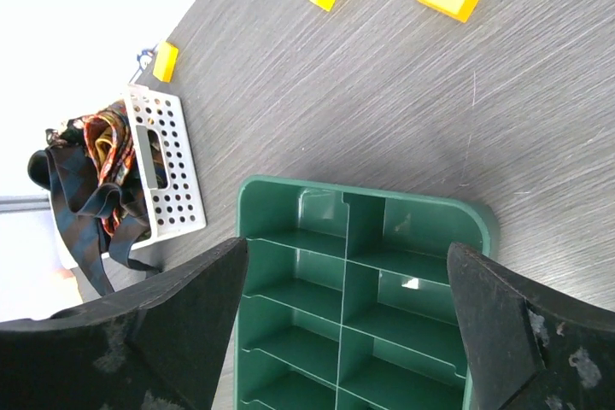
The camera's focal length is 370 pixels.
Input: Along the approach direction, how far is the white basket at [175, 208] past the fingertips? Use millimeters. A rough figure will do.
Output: 217 millimeters
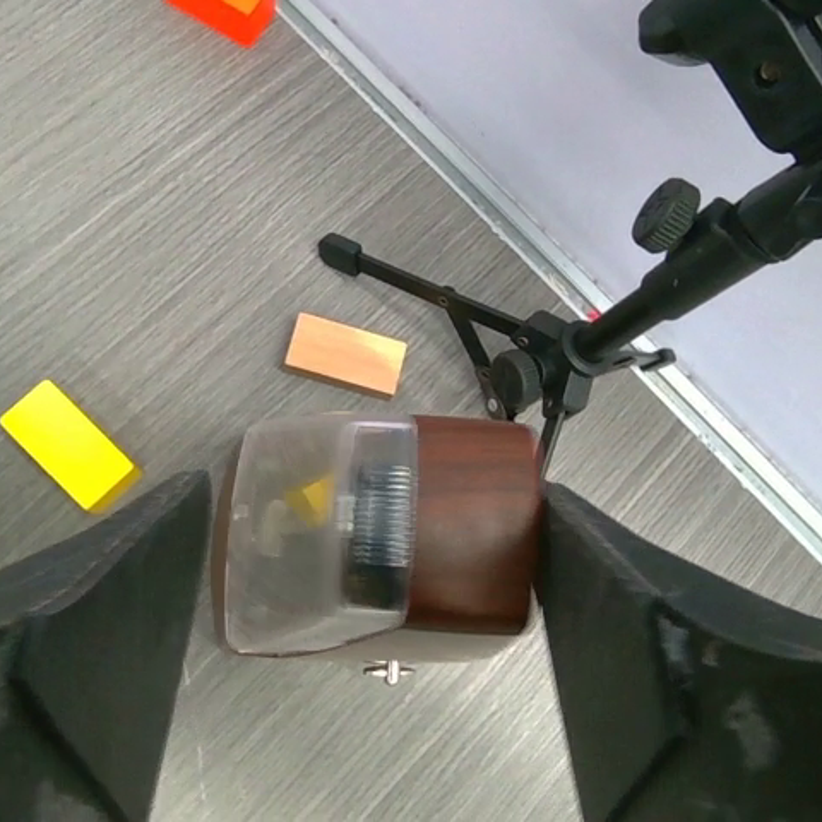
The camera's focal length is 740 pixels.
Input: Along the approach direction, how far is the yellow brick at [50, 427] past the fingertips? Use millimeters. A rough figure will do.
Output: 98 millimeters
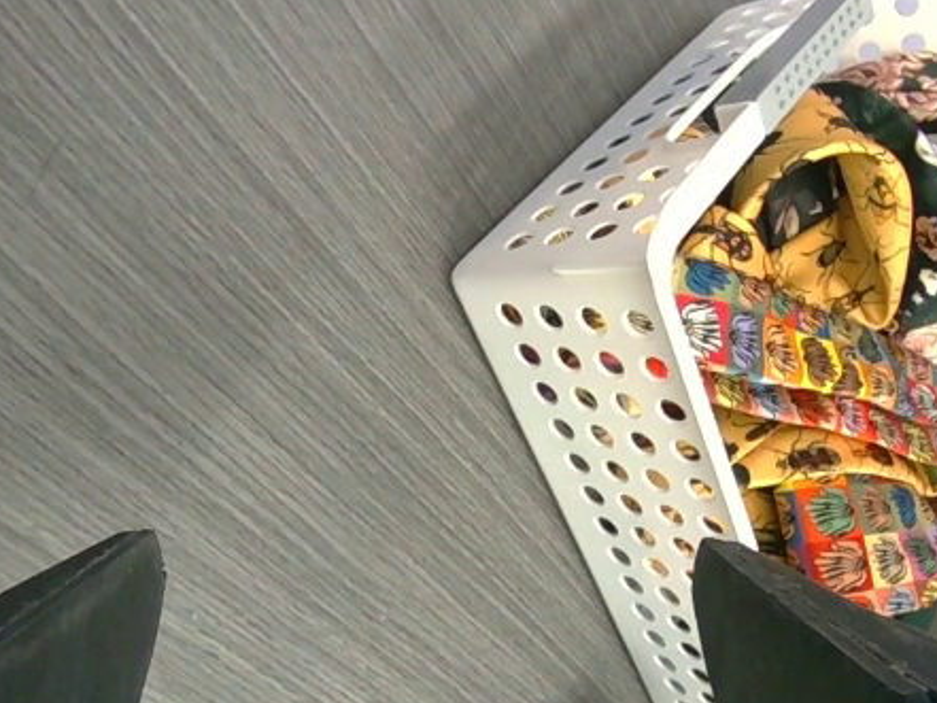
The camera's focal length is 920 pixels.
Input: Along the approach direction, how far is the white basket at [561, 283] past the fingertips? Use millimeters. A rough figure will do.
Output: 110 millimeters
